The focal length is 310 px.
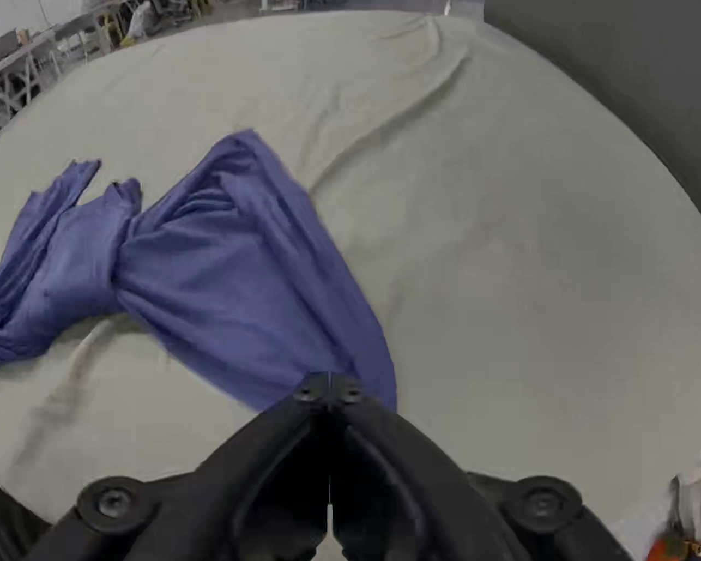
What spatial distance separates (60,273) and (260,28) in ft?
3.146

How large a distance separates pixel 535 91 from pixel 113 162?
0.801m

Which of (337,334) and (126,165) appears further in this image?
(126,165)

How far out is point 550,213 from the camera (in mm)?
304

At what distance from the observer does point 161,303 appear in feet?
0.757

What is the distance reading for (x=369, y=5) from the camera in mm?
3146

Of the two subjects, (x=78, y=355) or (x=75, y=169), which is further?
(x=75, y=169)

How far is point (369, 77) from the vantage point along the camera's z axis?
48.2cm

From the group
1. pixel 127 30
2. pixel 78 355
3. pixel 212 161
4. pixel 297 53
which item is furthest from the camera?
pixel 127 30

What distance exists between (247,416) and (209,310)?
0.089 m

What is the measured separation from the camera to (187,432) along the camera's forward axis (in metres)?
0.189

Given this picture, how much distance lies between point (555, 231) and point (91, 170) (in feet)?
2.088

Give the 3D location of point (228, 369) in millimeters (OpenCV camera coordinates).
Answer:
(-88, 68, 212)

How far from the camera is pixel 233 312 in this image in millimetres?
234

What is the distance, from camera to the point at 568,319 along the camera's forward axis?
23.9cm

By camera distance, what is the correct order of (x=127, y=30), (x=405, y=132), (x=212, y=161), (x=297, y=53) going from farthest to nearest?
1. (x=127, y=30)
2. (x=297, y=53)
3. (x=405, y=132)
4. (x=212, y=161)

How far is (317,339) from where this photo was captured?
0.226 meters

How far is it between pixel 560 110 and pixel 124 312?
29.11 inches

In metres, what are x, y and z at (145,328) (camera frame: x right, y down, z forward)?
(-0.173, 0.046, 0.225)

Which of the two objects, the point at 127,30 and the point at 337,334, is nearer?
the point at 337,334

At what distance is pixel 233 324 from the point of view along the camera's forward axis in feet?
0.751

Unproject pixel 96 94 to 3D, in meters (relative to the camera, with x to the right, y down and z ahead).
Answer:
(-0.690, -0.486, 0.539)

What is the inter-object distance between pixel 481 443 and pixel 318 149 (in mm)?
349
